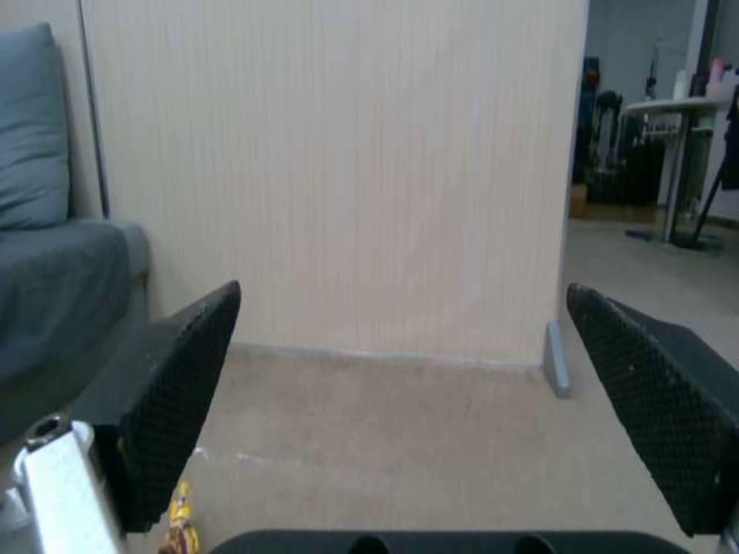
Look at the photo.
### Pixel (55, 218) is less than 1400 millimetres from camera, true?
yes

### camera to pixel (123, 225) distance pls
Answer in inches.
43.0 inches

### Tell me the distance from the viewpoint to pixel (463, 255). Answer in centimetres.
105.3 centimetres

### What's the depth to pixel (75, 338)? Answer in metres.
0.874 metres

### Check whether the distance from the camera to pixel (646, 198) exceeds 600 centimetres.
no

